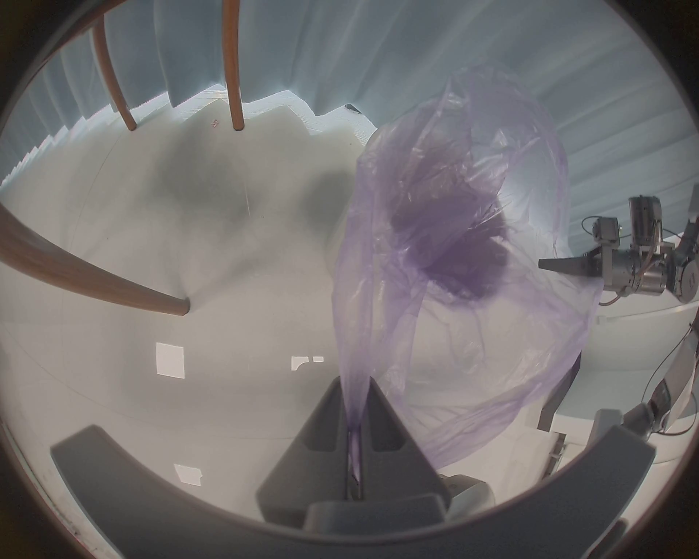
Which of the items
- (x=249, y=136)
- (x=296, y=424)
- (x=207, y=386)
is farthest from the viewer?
(x=249, y=136)

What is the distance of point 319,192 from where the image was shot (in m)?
0.390

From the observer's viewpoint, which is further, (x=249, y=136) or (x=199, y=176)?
(x=249, y=136)

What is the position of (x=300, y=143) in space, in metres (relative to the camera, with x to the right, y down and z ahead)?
(-0.118, -0.333, 0.392)

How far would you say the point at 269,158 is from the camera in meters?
0.360

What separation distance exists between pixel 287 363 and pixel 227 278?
0.607 ft

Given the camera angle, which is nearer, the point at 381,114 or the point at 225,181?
the point at 225,181

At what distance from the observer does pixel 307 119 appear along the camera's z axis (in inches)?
16.11

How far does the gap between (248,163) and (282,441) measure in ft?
1.876

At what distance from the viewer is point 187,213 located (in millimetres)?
285

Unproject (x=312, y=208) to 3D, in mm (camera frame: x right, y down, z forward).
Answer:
(-77, -151, 378)

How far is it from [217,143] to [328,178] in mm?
283

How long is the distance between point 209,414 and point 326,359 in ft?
0.803

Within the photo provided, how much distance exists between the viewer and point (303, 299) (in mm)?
344

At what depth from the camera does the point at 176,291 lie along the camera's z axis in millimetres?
261

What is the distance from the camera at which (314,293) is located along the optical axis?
0.353 meters

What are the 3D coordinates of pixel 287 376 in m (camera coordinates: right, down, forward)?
(-0.110, 0.174, 0.309)

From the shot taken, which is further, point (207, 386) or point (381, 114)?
point (381, 114)

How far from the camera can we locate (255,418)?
0.273 meters

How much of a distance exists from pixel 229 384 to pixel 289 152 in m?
0.498

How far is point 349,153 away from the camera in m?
0.435

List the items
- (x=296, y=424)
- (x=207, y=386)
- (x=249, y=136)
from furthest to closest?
(x=249, y=136), (x=296, y=424), (x=207, y=386)

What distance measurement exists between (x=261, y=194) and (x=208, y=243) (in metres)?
0.142
